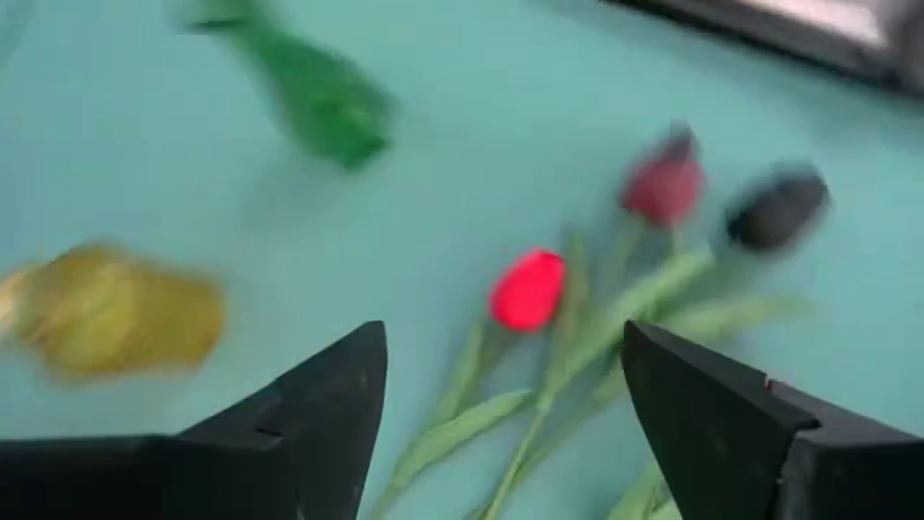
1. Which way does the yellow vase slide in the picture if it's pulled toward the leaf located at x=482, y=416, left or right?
right
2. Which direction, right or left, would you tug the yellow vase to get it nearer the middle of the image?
right
